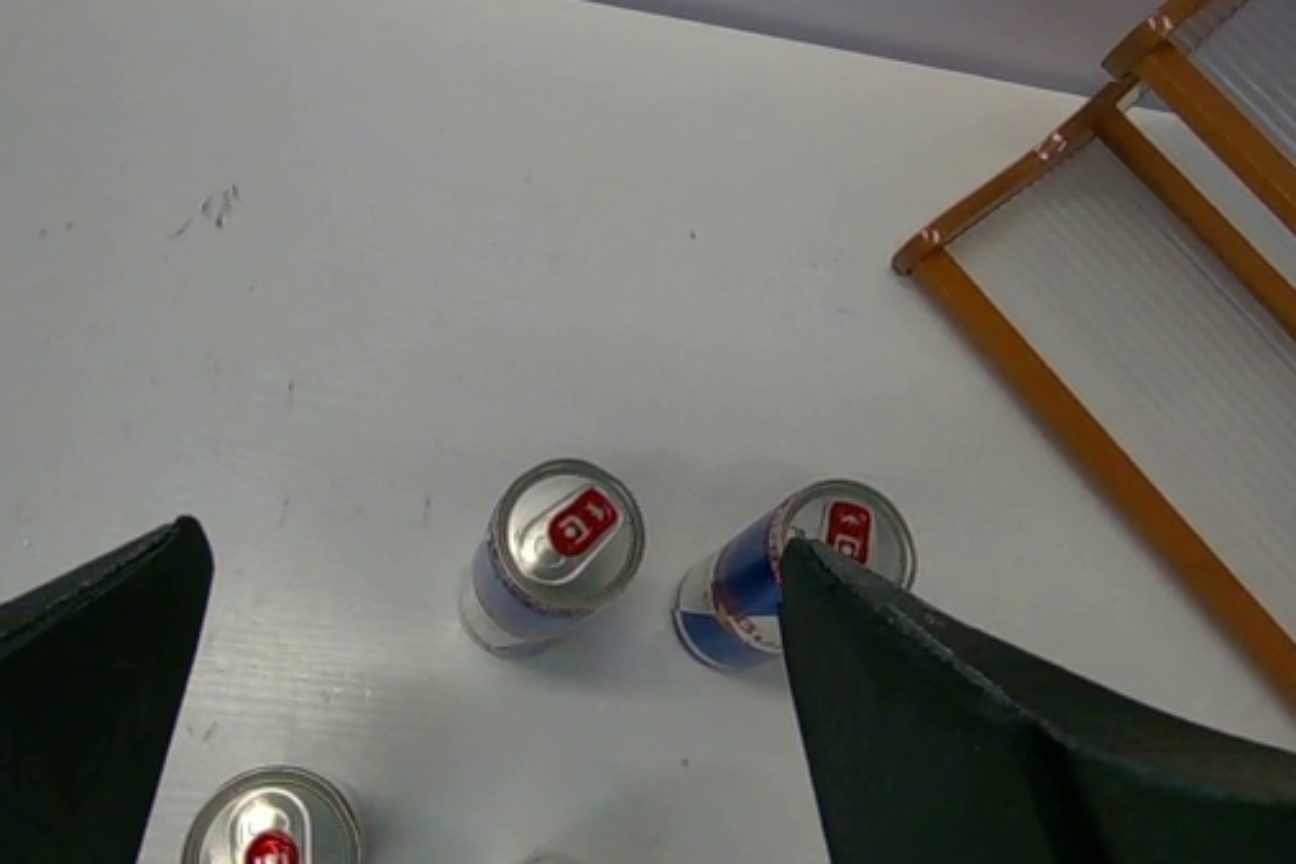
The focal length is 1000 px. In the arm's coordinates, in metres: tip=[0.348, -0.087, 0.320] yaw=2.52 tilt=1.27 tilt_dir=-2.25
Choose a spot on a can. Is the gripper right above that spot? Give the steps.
Can: pixel (274, 844)
Where the gripper would land: (394, 740)
Gap right in the picture ≈ -0.039 m
Gap up in the picture ≈ -0.042 m
Picture right, in the arm's axes = (cos(yaw), sin(yaw)) = (cos(2.52), sin(2.52)) = (-0.813, 0.582)
Picture up, in the arm's axes = (-sin(yaw), cos(yaw)) = (-0.582, -0.813)
Move = gap right × picture right + gap up × picture up = -0.039 × (-0.813, 0.582) + (-0.042) × (-0.582, -0.813) = (0.056, 0.011) m
New position = tip + move = (0.348, -0.087) + (0.056, 0.011) = (0.404, -0.076) m
Length of the move = √(0.056² + 0.011²) = 0.057 m
Lined up (within 0.02 m)? 0.057 ≥ 0.02, so no
